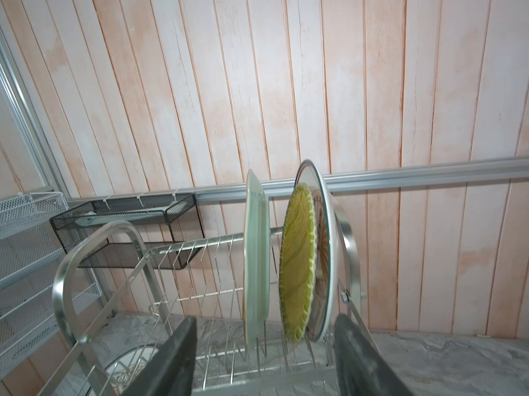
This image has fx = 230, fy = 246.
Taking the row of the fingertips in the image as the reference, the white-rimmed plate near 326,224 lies above it.
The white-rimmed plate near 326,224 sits 126 mm from the gripper's fingertips.
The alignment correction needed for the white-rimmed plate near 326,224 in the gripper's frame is 57 mm to the right and 23 mm down.
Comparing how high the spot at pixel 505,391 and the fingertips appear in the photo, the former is lower.
